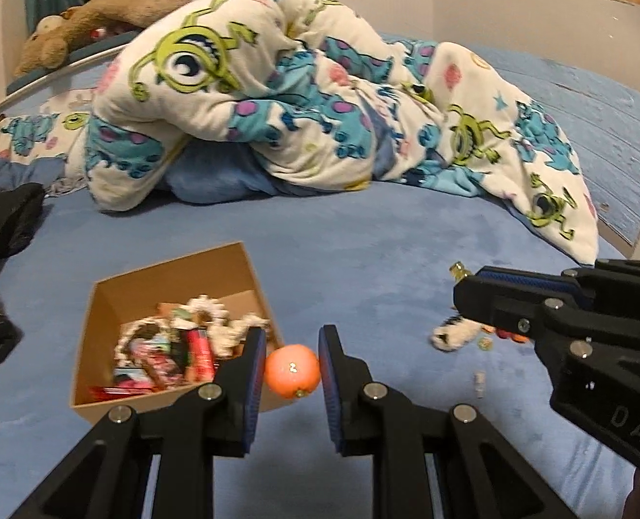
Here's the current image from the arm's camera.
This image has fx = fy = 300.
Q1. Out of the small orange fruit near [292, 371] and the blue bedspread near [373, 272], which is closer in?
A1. small orange fruit

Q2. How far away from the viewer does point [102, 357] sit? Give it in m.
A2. 0.250

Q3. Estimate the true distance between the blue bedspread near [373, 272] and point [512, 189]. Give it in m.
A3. 0.394

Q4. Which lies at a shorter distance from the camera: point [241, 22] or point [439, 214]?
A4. point [241, 22]

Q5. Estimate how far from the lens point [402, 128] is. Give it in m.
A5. 0.622

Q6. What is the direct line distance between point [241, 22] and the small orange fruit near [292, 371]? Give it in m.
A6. 0.538

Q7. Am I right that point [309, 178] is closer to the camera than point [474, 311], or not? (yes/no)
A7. No.

